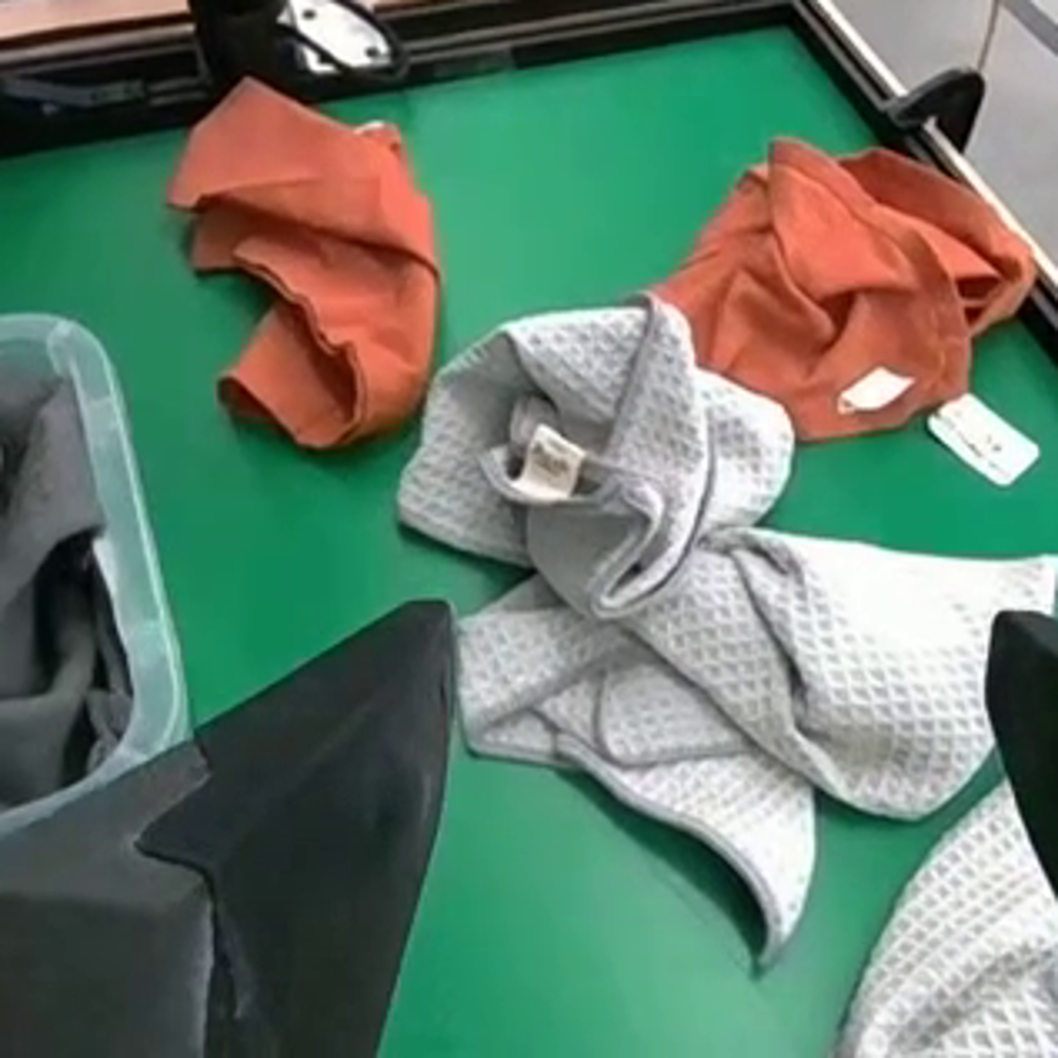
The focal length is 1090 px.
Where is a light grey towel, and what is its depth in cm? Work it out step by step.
Position in the image: (729, 662)
Opposite edges: (420, 439), (957, 790)
Apparent size = √((957 - 420)² + (790 - 439)²) = 642 px
True size ≈ 26.8 cm
Distance = focal length × true size / apparent size = 1090 × 26.8 / 642 = 45.5 cm
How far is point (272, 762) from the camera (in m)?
0.071
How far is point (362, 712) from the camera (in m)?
0.079
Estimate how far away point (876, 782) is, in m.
0.415
